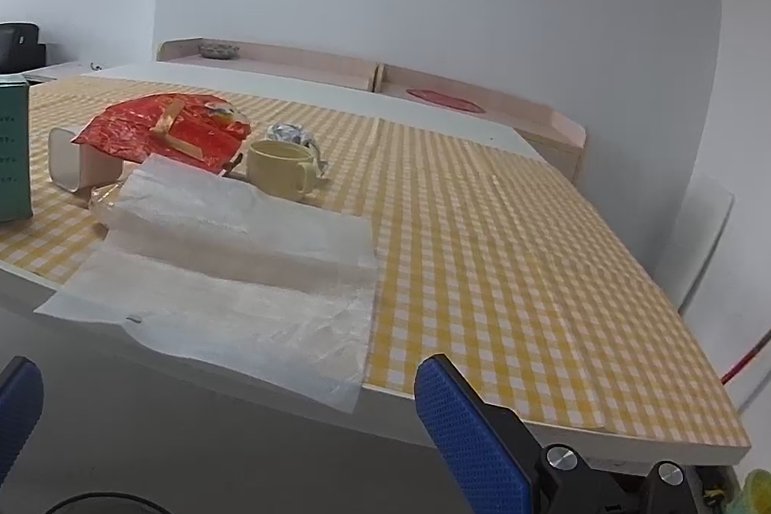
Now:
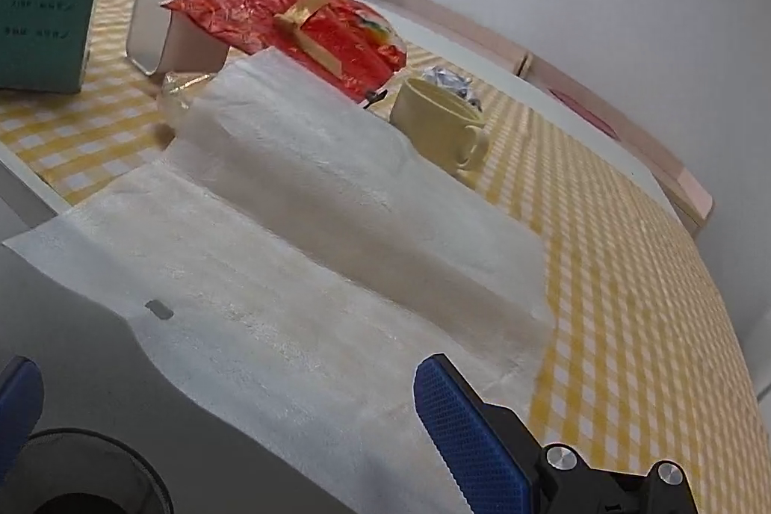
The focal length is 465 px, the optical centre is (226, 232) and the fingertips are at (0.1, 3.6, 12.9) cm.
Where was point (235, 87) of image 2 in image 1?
[137, 188]
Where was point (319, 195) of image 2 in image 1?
[203, 239]
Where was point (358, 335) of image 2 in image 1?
[248, 307]
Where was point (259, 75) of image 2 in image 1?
[150, 177]
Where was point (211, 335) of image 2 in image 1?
[166, 324]
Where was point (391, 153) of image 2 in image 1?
[245, 200]
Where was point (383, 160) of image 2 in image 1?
[239, 206]
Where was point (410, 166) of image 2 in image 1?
[259, 204]
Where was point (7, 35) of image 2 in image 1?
out of view
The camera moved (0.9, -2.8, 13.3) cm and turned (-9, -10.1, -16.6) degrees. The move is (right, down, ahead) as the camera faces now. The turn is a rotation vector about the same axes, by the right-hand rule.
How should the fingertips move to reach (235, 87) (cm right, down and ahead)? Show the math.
Same point in image 1: (137, 188)
Lens distortion: too large to triangulate
Depth by eye ≈ 22.8 cm
Right of the camera ≈ 0.5 cm
Down from the camera ≈ -7.4 cm
Offset = (right, down, depth) - fingertips = (0.5, -7.4, 22.8) - (0.1, 3.6, 12.9) = (0.4, -11.0, 9.9) cm
Would the fingertips close on that exact spot? no
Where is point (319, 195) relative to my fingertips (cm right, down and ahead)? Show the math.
Same point in image 1: (203, 239)
Lens distortion: too large to triangulate
Depth by eye ≈ 20.7 cm
Right of the camera = (x - centre x) × depth / focal length = (319 - 226) × 20.7 / 465 = 4.1 cm
Down from the camera = (y - centre y) × depth / focal length = (195 - 232) × 20.7 / 465 = -1.6 cm
Offset = (right, down, depth) - fingertips = (4.1, -1.6, 20.7) - (0.1, 3.6, 12.9) = (4.0, -5.2, 7.8) cm
Would the fingertips close on that exact spot? no
